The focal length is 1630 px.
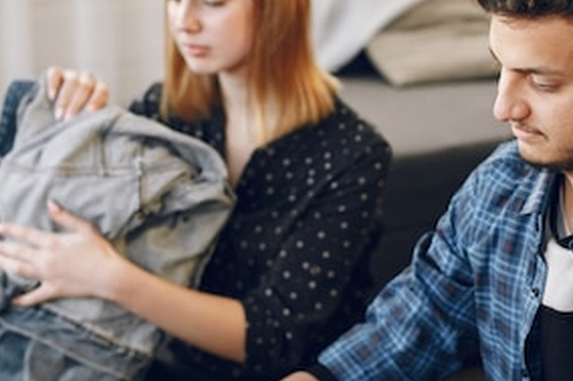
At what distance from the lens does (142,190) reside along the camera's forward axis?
2.12 meters

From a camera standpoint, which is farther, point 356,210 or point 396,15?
point 396,15

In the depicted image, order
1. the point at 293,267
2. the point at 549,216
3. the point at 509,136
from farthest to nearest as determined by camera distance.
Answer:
the point at 509,136 → the point at 293,267 → the point at 549,216

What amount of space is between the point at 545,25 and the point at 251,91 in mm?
750

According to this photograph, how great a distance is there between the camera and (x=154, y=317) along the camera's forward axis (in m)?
2.10

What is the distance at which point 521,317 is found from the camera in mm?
1708

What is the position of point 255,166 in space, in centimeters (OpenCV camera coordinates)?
(-4, -3, 222)

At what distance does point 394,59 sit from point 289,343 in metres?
1.55

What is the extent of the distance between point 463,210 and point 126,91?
1.88 m

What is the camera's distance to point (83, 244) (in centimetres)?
210

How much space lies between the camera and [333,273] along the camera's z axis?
2146 mm

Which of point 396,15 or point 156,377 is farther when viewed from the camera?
point 396,15

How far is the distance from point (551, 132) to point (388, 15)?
214cm

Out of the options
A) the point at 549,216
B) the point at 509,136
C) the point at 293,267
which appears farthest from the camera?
the point at 509,136

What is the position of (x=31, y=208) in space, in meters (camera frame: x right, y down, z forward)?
(-0.33, 0.02, 2.14)

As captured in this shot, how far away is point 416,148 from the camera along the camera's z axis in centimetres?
307

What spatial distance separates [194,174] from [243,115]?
0.14 metres

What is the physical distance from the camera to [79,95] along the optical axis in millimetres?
2200

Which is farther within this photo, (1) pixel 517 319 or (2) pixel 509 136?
(2) pixel 509 136

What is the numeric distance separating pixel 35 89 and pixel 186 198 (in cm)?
28

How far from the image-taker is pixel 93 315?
6.92 ft

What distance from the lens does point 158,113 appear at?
92.2 inches

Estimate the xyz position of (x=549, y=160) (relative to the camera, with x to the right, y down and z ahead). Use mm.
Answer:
(258, -30, 1589)
